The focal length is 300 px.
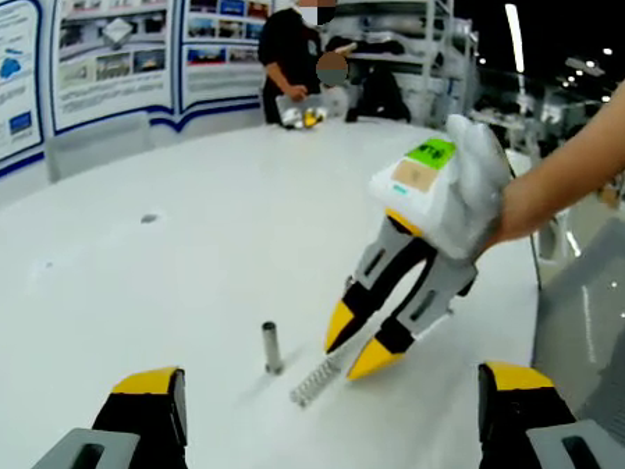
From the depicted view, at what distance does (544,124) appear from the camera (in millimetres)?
3449

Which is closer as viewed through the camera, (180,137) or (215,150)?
(215,150)

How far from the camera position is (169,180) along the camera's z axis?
0.669 metres

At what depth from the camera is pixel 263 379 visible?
0.776 feet

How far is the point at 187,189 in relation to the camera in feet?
2.002

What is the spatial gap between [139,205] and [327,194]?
1.300 ft

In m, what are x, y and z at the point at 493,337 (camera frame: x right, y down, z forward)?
(0.200, 0.116, 0.270)

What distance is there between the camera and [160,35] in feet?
5.331

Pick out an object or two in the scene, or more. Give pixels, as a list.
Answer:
- wall posters [96, 52]

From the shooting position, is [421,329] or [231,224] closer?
[421,329]

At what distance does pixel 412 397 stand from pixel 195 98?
252.2 cm

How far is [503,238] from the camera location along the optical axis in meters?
0.186

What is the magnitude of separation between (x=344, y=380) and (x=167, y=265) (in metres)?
0.279

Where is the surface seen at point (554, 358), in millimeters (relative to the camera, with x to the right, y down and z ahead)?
(274, 143, 229)

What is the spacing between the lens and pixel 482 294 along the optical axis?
33.4 centimetres

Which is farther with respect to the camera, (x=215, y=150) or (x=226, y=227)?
(x=215, y=150)

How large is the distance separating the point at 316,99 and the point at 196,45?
1250 millimetres

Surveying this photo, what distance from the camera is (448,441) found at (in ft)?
0.576
